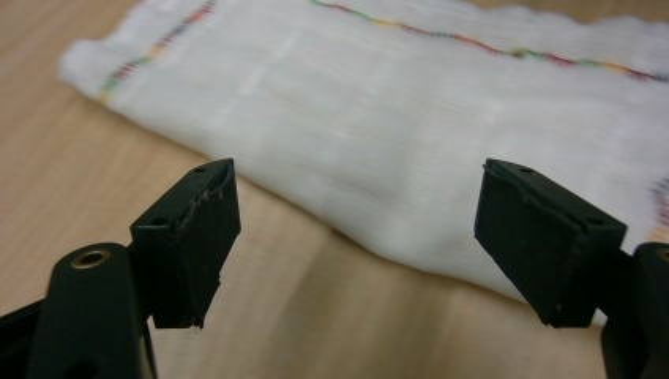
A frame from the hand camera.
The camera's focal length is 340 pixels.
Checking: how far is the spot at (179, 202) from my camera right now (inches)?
3.0 inches, roughly.
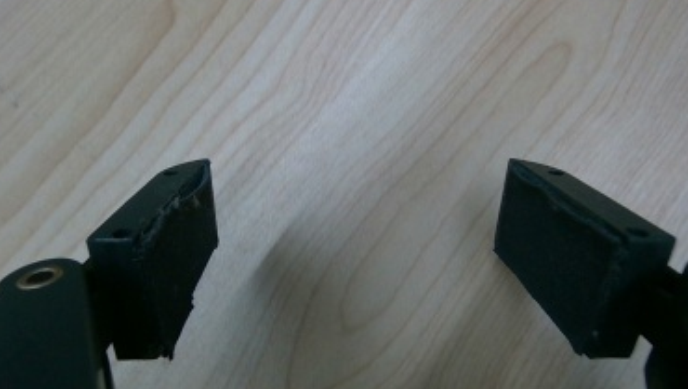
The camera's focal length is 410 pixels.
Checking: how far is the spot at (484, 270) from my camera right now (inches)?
4.1 inches, roughly.
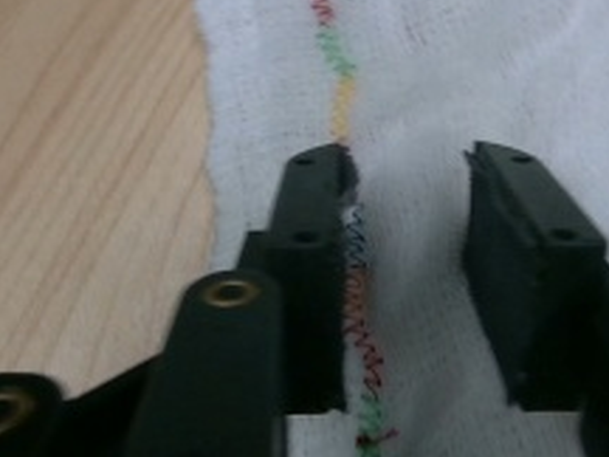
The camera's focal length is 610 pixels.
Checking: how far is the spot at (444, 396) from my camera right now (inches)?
3.6 inches, roughly.
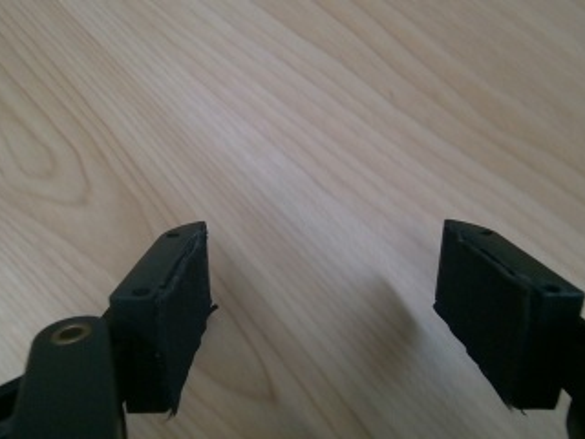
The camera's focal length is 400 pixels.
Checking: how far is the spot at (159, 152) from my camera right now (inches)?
4.9 inches, roughly.
